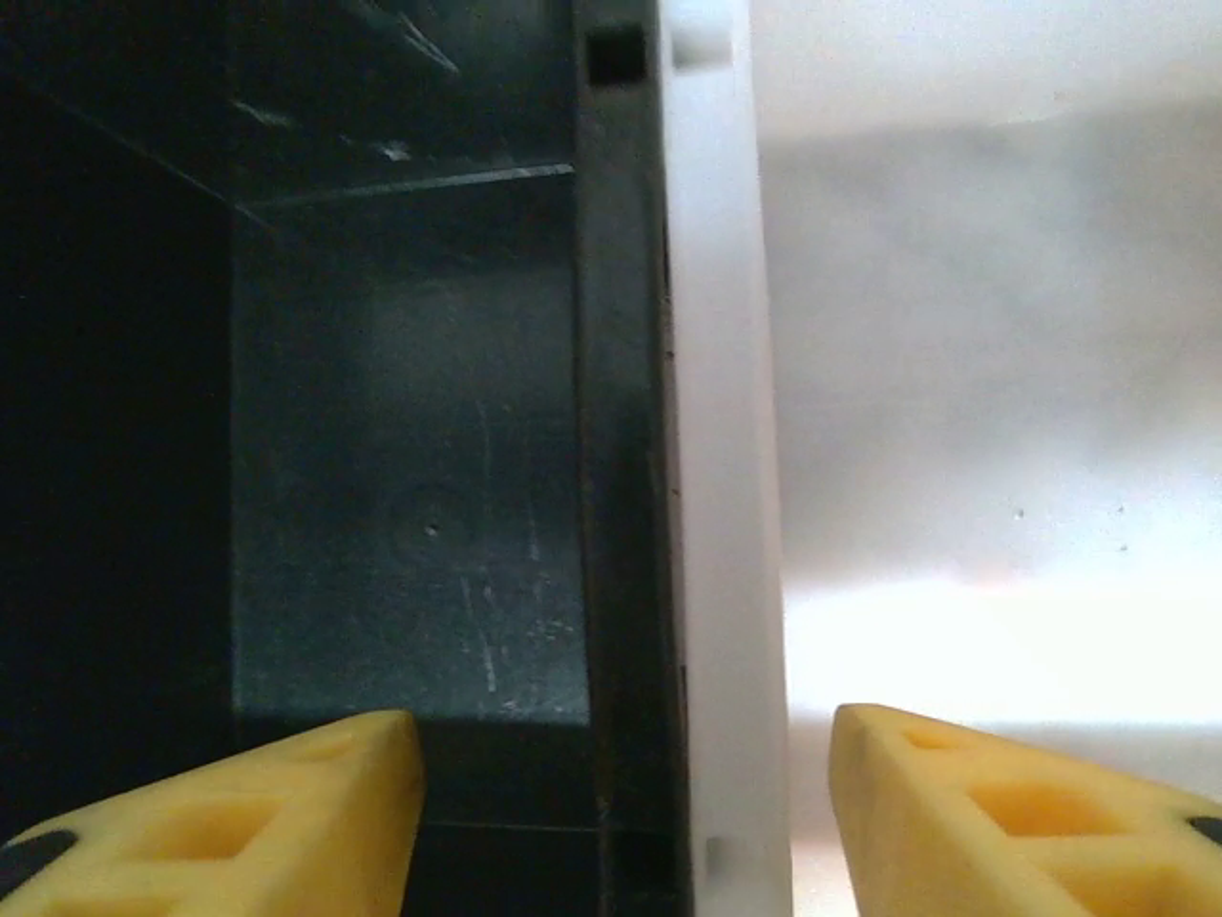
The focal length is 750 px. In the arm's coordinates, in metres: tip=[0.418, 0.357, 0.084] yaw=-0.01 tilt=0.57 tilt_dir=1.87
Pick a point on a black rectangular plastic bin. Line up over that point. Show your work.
Black rectangular plastic bin: at (333, 262)
Spot straight below the gripper: (626, 742)
Offset right in the image ≈ -0.076 m
Offset up in the image ≈ 0.088 m
Image right, in the arm's axes = (cos(yaw), sin(yaw)) = (cos(-0.01), sin(-0.01)) = (1.000, -0.010)
Image up, in the arm's axes = (-sin(yaw), cos(yaw)) = (0.010, 1.000)
Move = offset right × image right + offset up × image up = -0.076 × (1.000, -0.010) + 0.088 × (0.010, 1.000) = (-0.075, 0.089) m
Target = tip + move = (0.418, 0.357) + (-0.075, 0.089) = (0.343, 0.446) m
Length of the move = √((-0.075)² + 0.089²) = 0.116 m
Lined up before the move (within 0.02 m)? 0.116 ≥ 0.02, so no
